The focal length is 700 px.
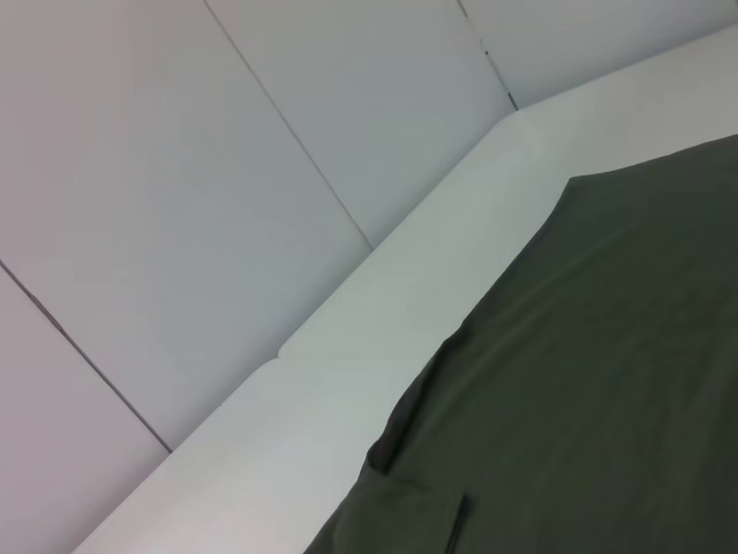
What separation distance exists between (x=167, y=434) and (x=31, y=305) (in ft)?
0.678

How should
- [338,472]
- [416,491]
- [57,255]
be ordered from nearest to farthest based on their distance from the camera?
[416,491] → [338,472] → [57,255]

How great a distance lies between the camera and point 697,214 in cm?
53.9

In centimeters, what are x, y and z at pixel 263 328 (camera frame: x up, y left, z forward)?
(-6.1, 14.2, 88.6)

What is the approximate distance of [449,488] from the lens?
43.2cm

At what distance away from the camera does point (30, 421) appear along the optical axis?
0.718m

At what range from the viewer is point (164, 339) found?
2.645 feet

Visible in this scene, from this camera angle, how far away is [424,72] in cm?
106.8

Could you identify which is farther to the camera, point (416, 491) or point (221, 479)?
point (221, 479)

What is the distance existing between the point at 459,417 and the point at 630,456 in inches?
5.62

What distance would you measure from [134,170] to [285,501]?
1.421ft

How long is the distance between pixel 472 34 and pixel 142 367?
722 millimetres

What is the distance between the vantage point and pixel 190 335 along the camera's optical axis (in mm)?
825

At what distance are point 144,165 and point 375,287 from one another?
0.982 ft

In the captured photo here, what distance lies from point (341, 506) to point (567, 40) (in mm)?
808

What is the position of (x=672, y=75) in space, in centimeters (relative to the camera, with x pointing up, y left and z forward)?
(24.5, -35.7, 84.6)

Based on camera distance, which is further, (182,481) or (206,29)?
(206,29)

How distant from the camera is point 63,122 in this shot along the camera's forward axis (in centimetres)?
74.4

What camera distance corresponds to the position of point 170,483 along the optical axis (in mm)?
712

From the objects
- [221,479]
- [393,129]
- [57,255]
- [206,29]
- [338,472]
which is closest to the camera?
[338,472]

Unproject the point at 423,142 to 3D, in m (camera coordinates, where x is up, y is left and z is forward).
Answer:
(0.210, -0.074, 1.065)

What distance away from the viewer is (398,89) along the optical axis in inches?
40.76
